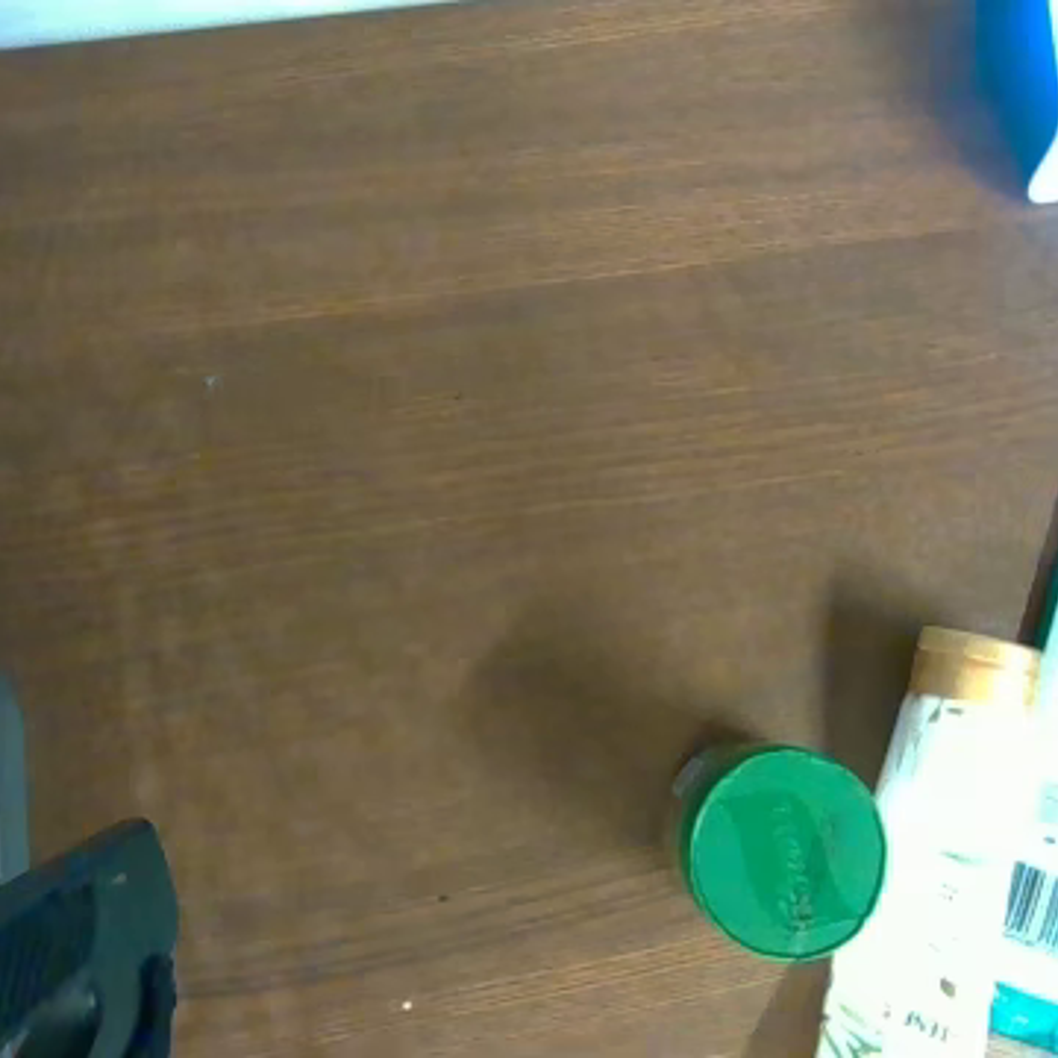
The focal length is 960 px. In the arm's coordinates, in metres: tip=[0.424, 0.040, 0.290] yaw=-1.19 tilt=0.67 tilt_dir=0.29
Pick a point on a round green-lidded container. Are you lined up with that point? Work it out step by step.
Round green-lidded container: at (780, 847)
Going straight down, the gripper lands at: (592, 772)
Gap right in the picture ≈ 0.060 m
Gap up in the picture ≈ -0.021 m
Picture right, in the arm's axes = (cos(yaw), sin(yaw)) = (cos(-1.19), sin(-1.19)) = (0.372, -0.928)
Picture up, in the arm's axes = (-sin(yaw), cos(yaw)) = (0.928, 0.372)
Move = gap right · picture right + gap up · picture up = 0.060 · (0.372, -0.928) + (-0.021) · (0.928, 0.372) = (0.003, -0.063) m
Goal = tip + move = (0.424, 0.040) + (0.003, -0.063) = (0.427, -0.023) m
Distance to move = √(0.003² + (-0.063)²) = 0.063 m
Lined up (within 0.02 m)? 0.063 ≥ 0.02, so no
